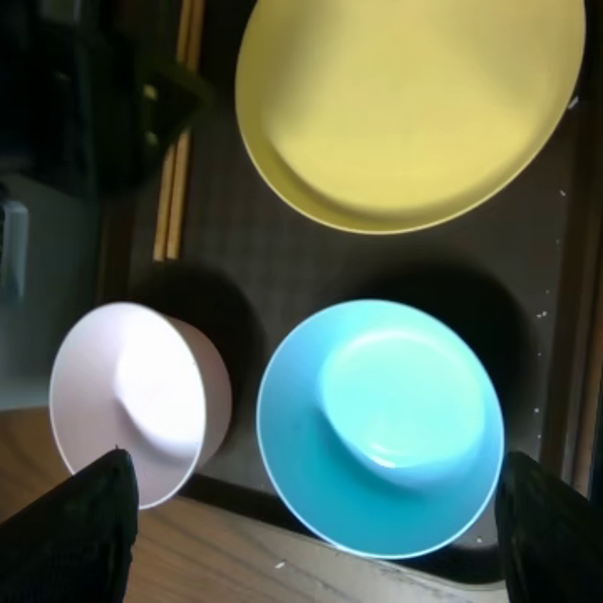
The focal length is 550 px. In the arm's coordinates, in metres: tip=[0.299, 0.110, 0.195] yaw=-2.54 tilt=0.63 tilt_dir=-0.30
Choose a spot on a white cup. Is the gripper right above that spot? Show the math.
White cup: pixel (141, 394)
Where the gripper would land: (470, 389)
Gap right in the picture ≈ -0.215 m
Gap up in the picture ≈ -0.016 m
Picture right, in the arm's axes = (cos(yaw), sin(yaw)) = (cos(-2.54), sin(-2.54)) = (-0.824, -0.566)
Picture up, in the arm's axes = (-sin(yaw), cos(yaw)) = (0.566, -0.824)
Move = gap right × picture right + gap up × picture up = -0.215 × (-0.824, -0.566) + (-0.016) × (0.566, -0.824) = (0.168, 0.135) m
New position = tip + move = (0.299, 0.110) + (0.168, 0.135) = (0.467, 0.245) m
Distance to move = √(0.168² + 0.135²) = 0.216 m
Lined up (within 0.02 m)? 0.216 ≥ 0.02, so no
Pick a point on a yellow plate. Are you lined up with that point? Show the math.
Yellow plate: pixel (406, 92)
Where the gripper would land: (470, 389)
Gap right in the picture ≈ -0.033 m
Gap up in the picture ≈ 0.157 m
Picture right, in the arm's axes = (cos(yaw), sin(yaw)) = (cos(-2.54), sin(-2.54)) = (-0.824, -0.566)
Picture up, in the arm's axes = (-sin(yaw), cos(yaw)) = (0.566, -0.824)
Move = gap right × picture right + gap up × picture up = -0.033 × (-0.824, -0.566) + 0.157 × (0.566, -0.824) = (0.116, -0.111) m
New position = tip + move = (0.299, 0.110) + (0.116, -0.111) = (0.415, -0.001) m
Distance to move = √(0.116² + (-0.111)²) = 0.161 m
Lined up (within 0.02 m)? 0.161 ≥ 0.02, so no
